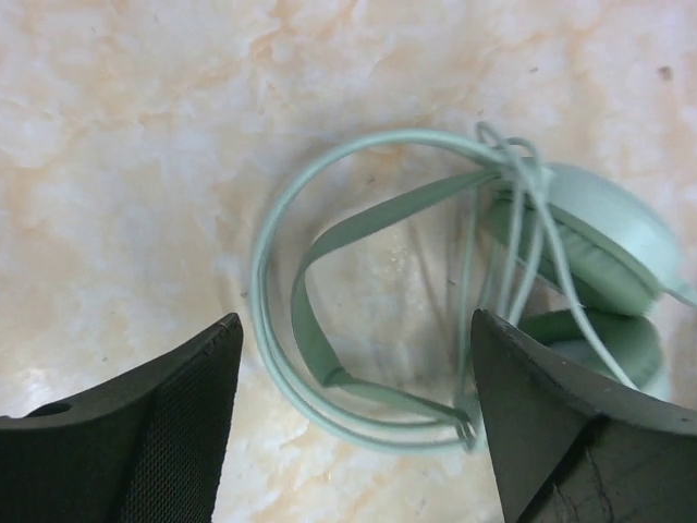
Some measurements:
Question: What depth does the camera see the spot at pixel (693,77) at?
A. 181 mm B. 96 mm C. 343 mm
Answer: C

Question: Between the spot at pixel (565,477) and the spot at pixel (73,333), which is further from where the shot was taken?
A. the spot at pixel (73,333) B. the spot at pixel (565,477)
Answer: A

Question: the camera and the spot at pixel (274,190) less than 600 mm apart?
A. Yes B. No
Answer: A

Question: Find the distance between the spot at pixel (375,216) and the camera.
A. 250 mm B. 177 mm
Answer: A

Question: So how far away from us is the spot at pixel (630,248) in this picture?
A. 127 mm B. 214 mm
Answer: B

